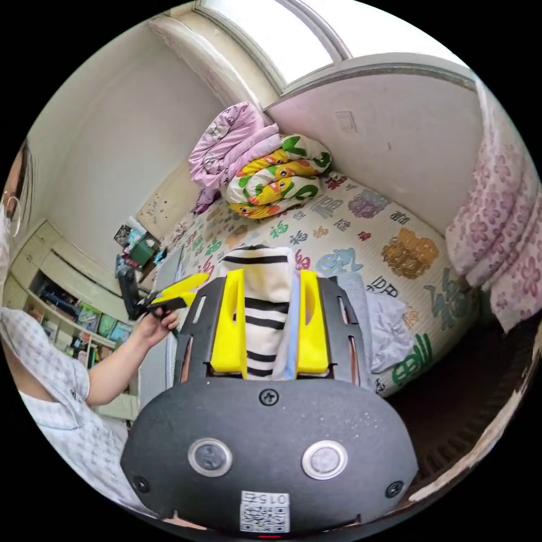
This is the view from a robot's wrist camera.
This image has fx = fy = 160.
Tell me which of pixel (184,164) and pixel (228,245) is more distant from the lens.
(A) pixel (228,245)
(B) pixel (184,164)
B
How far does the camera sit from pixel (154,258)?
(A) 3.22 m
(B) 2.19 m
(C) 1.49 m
B
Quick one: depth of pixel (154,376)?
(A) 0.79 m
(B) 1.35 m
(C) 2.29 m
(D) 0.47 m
A
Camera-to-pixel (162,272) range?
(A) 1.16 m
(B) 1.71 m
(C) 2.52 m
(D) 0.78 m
B
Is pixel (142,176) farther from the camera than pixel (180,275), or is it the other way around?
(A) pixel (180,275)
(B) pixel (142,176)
B
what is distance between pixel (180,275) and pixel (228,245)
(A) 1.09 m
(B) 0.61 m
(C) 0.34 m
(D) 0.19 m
B
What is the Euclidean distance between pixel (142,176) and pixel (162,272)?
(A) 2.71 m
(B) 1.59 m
B
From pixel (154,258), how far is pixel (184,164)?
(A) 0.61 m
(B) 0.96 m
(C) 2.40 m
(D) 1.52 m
D
